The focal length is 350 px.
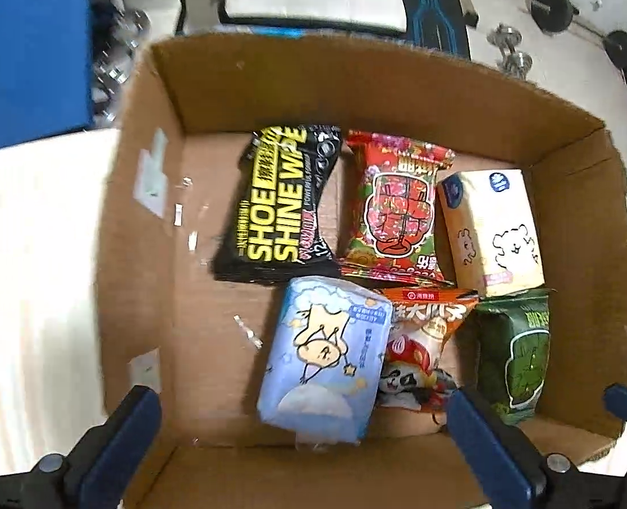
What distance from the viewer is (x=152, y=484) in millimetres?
155

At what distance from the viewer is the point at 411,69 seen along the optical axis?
0.612 feet

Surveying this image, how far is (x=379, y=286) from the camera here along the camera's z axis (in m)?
0.241

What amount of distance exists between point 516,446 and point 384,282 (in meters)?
0.174

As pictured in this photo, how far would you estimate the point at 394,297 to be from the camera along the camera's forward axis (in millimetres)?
233

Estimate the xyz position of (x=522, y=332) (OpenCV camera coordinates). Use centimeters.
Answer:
(14.8, 5.1, 21.3)

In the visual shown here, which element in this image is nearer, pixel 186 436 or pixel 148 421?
pixel 148 421

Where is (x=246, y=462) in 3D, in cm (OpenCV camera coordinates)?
(-4.4, 13.7, 20.2)

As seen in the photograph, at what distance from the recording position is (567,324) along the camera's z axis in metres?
0.247

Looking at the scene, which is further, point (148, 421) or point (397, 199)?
point (397, 199)

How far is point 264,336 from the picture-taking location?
24.3cm

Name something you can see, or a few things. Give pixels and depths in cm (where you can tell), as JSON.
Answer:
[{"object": "blue board", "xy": [25, 40]}, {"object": "orange snack bag", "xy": [420, 349], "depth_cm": 20.9}, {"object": "black shoe shine wipe pack", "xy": [277, 200], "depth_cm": 22.8}, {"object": "open cardboard box", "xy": [357, 86], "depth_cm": 20.5}, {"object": "light blue tissue pack", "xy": [323, 361], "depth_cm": 21.5}, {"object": "green snack bag", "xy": [515, 355], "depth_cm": 21.2}]

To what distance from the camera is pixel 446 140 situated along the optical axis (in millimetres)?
266

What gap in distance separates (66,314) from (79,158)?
0.135 meters

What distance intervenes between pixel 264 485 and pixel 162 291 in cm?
13.7

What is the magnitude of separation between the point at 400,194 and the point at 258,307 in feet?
0.418

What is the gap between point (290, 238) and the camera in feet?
0.740
